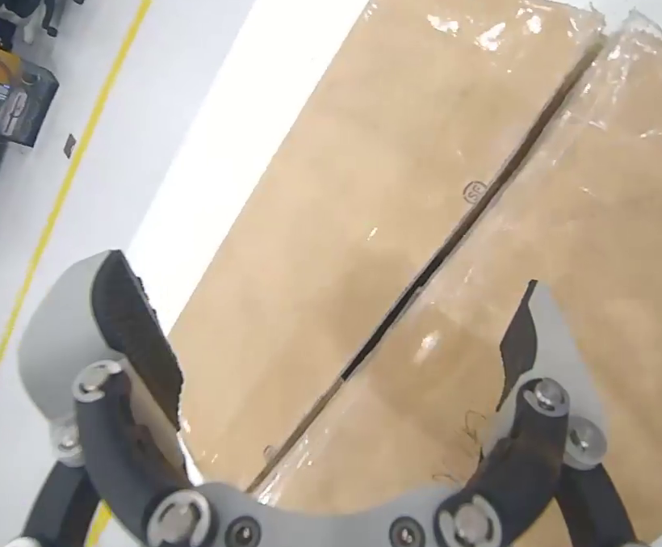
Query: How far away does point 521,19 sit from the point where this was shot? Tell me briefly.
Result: The range from the camera to point 521,19 is 16.1cm.
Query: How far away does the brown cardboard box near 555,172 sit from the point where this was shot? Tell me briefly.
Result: The range from the camera to the brown cardboard box near 555,172 is 15.1cm.
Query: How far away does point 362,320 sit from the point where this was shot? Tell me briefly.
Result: The range from the camera to point 362,320 is 19.3cm.
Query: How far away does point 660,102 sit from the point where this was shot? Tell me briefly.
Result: The range from the camera to point 660,102 is 13.4cm.
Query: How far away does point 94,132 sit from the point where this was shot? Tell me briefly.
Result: The range from the camera to point 94,132 is 195.6cm.
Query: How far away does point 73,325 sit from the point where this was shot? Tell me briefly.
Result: The range from the camera to point 73,325 is 9.4cm.
